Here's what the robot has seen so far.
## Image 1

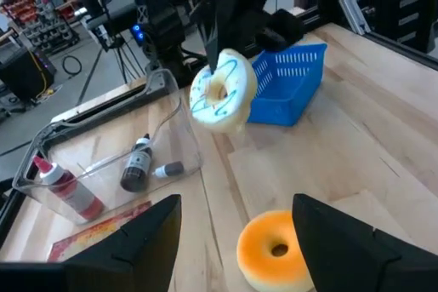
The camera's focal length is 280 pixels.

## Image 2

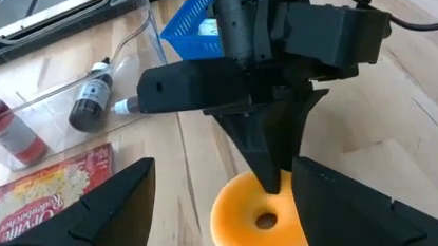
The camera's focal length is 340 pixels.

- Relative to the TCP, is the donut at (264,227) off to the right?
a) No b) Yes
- b)
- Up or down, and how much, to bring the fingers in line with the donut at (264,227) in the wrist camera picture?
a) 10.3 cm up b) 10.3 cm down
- b)
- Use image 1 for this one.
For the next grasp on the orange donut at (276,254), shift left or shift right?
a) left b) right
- b)
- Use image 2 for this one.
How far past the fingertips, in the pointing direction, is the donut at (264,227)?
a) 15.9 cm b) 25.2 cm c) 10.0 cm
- c)
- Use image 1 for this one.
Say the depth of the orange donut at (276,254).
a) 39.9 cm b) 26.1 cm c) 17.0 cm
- b)
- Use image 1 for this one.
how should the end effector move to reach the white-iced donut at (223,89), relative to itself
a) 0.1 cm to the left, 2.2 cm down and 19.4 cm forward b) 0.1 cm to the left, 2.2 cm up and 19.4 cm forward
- b)
